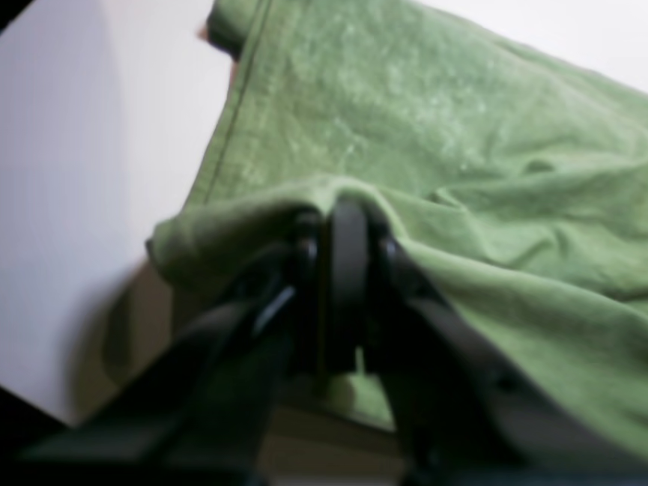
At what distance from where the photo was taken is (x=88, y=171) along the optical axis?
8.47 inches

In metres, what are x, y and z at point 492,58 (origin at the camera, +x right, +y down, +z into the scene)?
(0.105, -0.114, 0.251)

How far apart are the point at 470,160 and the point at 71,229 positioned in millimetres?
220

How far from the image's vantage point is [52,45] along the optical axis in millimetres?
227

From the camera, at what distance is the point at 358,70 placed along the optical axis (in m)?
0.238

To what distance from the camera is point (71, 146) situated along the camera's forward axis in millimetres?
217

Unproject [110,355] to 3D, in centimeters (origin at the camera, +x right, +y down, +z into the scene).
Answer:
(-10.3, 5.5, 19.8)

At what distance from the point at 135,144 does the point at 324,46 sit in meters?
0.118

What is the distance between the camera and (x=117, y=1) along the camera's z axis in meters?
0.237

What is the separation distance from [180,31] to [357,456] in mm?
254

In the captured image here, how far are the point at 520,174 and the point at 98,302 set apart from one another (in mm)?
239

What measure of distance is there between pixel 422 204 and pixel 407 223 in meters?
0.014

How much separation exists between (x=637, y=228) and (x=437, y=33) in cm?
16.7

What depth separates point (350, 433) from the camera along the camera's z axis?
8.03 inches

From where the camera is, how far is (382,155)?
9.21 inches

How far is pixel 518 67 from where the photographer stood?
25.4 centimetres

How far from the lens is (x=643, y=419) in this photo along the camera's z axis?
0.211 metres

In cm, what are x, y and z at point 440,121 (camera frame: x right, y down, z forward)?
(7.0, -7.2, 24.2)
